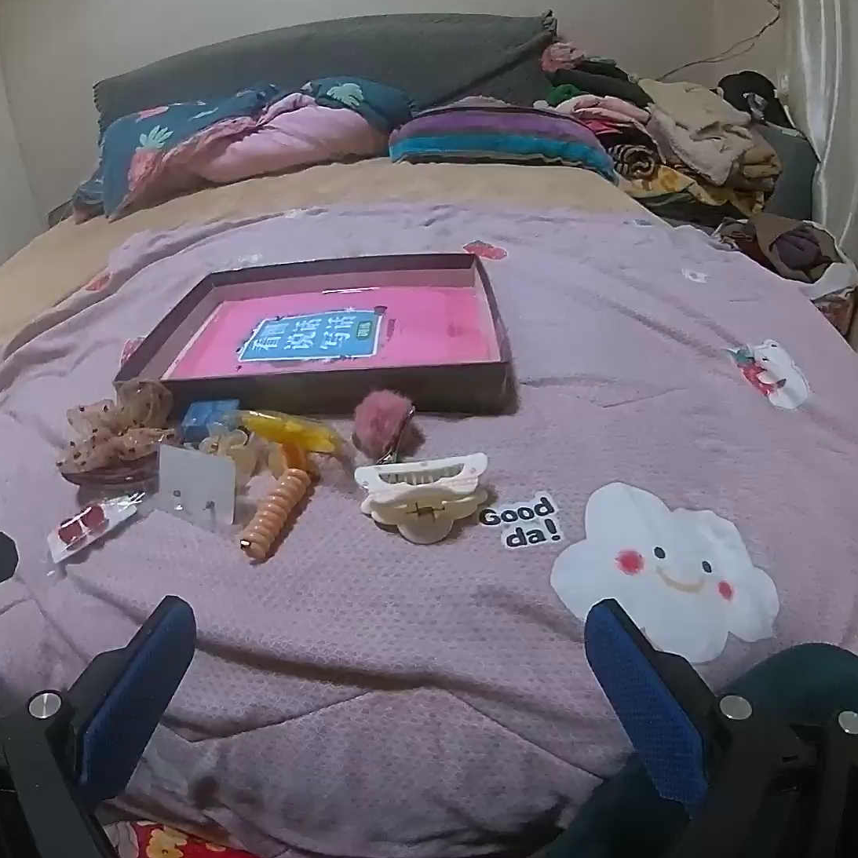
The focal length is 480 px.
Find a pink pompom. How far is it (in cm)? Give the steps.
Location: (386, 421)
Edge pixels: (353, 422), (406, 429)
Apparent size = sqrt((406 - 353)^2 + (429 - 422)^2) = 53 px
Real size ≈ 3.4 cm
Depth = focal length * real size / apparent size = 480 * 3.4 / 53 = 30.8 cm
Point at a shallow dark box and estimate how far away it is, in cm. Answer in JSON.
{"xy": [204, 290], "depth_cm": 48.5}
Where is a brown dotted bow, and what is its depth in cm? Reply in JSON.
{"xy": [119, 425], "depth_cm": 32.4}
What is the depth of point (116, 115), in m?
1.58
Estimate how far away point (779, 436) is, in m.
0.30
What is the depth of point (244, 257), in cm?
59.9
